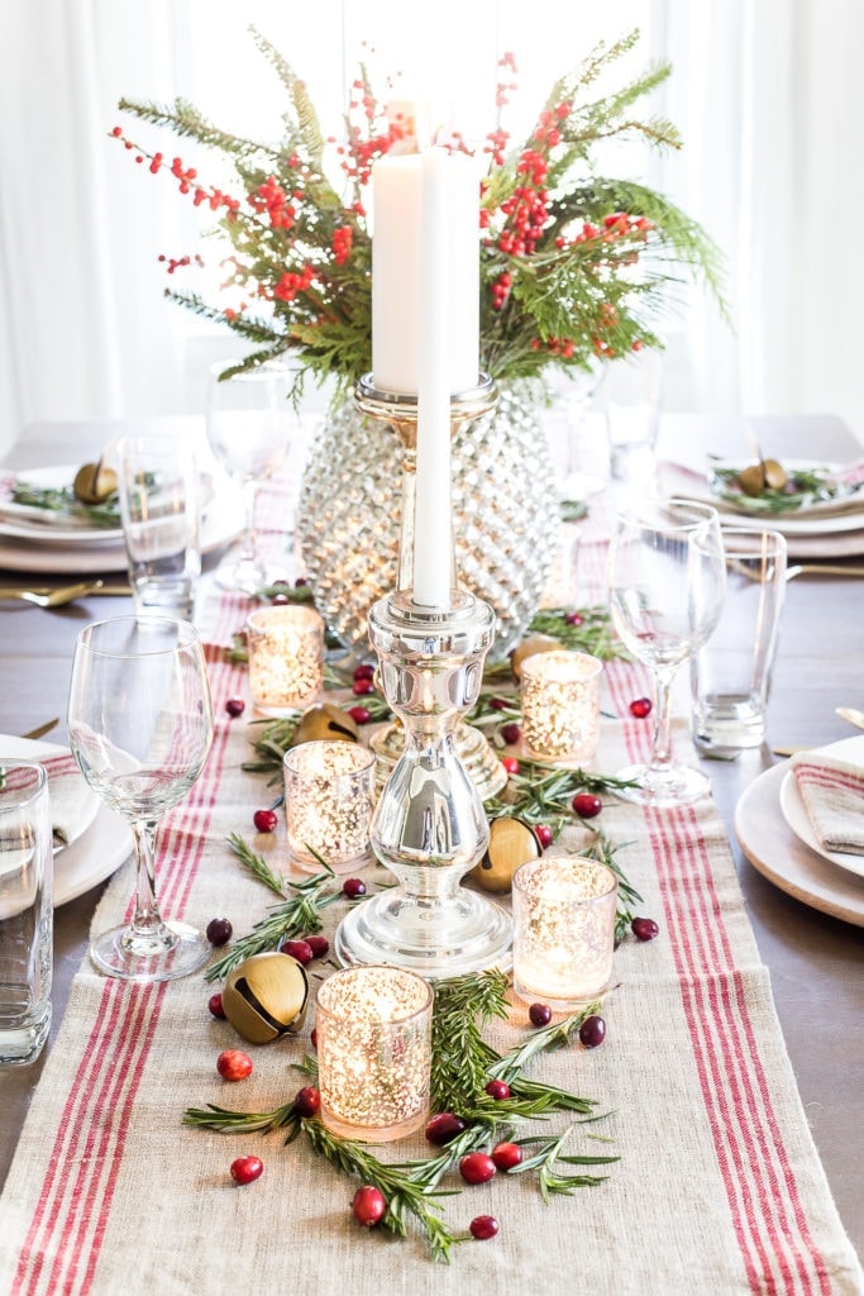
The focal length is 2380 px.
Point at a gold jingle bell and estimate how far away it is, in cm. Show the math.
Position in the image: (266, 996)
Opposite edges: (244, 1038), (289, 954)
Span in the image = sqrt((289 - 244)**2 + (1038 - 954)**2) = 95 px
Actual span ~ 4.9 cm
Depth = focal length * actual span / span in the image = 2380 * 4.9 / 95 = 122.8 cm
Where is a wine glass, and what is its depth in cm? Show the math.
Position in the image: (142, 765)
Opposite edges: (137, 616), (149, 980)
Span in the image = sqrt((149 - 137)**2 + (980 - 616)**2) = 364 px
Actual span ~ 19.3 cm
Depth = focal length * actual span / span in the image = 2380 * 19.3 / 364 = 126.2 cm
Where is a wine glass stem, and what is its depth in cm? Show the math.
Position in the image: (146, 880)
Opposite edges: (144, 822), (147, 934)
Span in the image = sqrt((147 - 144)**2 + (934 - 822)**2) = 112 px
Actual span ~ 6.1 cm
Depth = focal length * actual span / span in the image = 2380 * 6.1 / 112 = 129.6 cm
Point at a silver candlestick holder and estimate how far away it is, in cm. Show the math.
Position in the image: (429, 800)
Opposite edges: (429, 975), (433, 609)
Span in the image = sqrt((433 - 429)**2 + (975 - 609)**2) = 366 px
Actual span ~ 19.3 cm
Depth = focal length * actual span / span in the image = 2380 * 19.3 / 366 = 125.5 cm
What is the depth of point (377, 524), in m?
1.618
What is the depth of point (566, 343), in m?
1.590
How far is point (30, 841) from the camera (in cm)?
117.7
